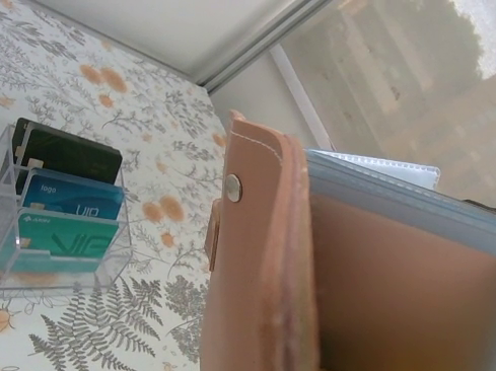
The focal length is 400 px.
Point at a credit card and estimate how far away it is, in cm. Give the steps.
Pixel: (52, 190)
Endpoints: (25, 186), (121, 203)
Apparent size = √((121 - 25)² + (203 - 186)²) = 97 px
Actual size ≈ 8.2 cm
Distance from the camera = focal length × actual size / apparent size = 400 × 8.2 / 97 = 33.8 cm
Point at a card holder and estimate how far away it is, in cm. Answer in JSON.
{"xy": [33, 247], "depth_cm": 31.1}
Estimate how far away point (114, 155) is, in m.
0.37
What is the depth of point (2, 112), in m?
0.38
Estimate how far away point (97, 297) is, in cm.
37.3
